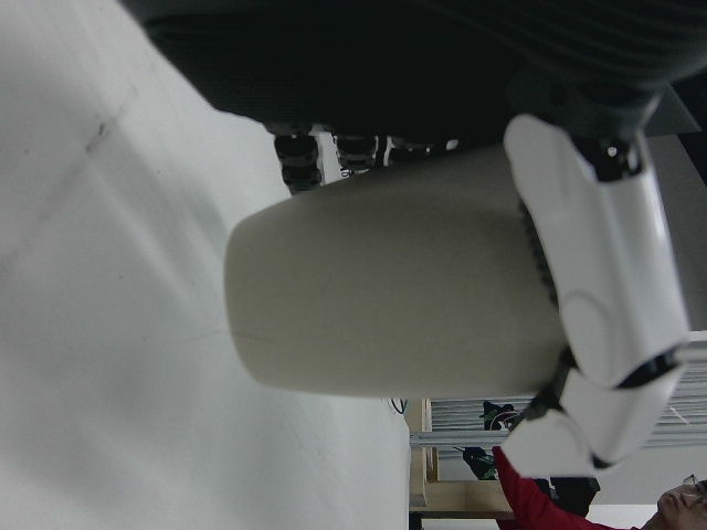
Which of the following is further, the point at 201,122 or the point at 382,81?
the point at 201,122

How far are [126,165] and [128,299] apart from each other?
63 mm

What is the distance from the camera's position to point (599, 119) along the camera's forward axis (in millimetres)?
67

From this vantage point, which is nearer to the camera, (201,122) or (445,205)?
(445,205)

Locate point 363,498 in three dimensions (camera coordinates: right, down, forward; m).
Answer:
(0.012, 0.326, 0.706)

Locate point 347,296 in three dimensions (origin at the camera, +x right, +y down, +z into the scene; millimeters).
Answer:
(-2, 8, 116)

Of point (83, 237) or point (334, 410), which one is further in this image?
point (334, 410)

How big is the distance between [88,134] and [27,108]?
32 mm

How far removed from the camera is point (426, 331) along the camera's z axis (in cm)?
10.9

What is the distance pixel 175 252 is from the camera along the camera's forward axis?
276mm

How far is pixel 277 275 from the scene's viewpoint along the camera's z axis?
12.5cm

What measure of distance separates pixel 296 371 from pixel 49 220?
0.125m

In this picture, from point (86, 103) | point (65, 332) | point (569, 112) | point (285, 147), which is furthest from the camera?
point (86, 103)

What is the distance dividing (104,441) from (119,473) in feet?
0.060

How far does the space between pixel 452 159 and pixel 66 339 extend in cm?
16.3

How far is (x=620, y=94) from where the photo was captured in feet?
0.213

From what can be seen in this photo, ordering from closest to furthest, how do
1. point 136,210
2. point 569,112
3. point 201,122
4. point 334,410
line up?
point 569,112 → point 136,210 → point 201,122 → point 334,410

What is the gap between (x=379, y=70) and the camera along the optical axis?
0.081 metres

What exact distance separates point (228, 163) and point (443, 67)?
0.288m

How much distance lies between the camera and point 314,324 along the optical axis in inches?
4.76

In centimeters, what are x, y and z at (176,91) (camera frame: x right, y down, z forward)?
(-10.1, -9.6, 28.7)

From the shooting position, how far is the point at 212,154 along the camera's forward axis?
0.326 meters

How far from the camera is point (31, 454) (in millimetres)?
176
